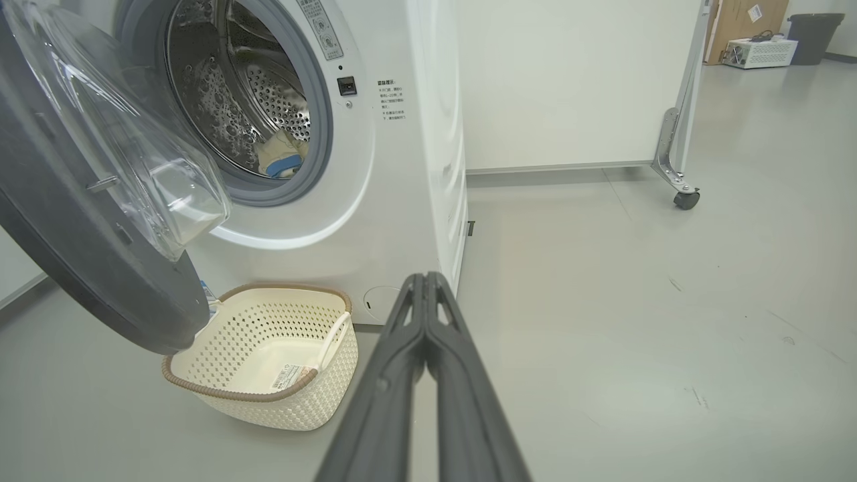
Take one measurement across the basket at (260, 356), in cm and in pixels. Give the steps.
Physical span ≈ 24.4 cm
Opposite edges: (249, 422), (272, 285)
Span in the image = √((272 - 249)² + (422 - 285)²) = 139 px
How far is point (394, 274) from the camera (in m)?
0.571
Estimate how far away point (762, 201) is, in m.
0.900
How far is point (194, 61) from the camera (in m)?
0.608
